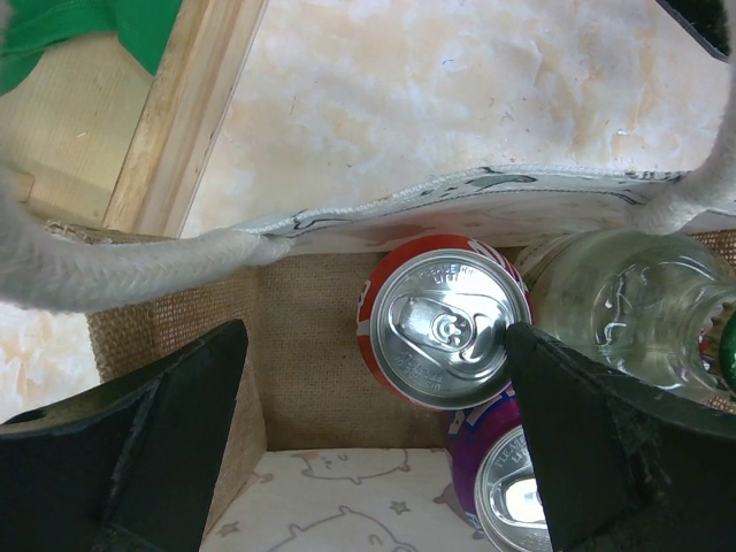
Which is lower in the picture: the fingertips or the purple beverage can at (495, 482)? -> the purple beverage can at (495, 482)
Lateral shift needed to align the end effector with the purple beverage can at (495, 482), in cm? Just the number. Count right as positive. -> +4.1
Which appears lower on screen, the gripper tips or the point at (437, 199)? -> the gripper tips
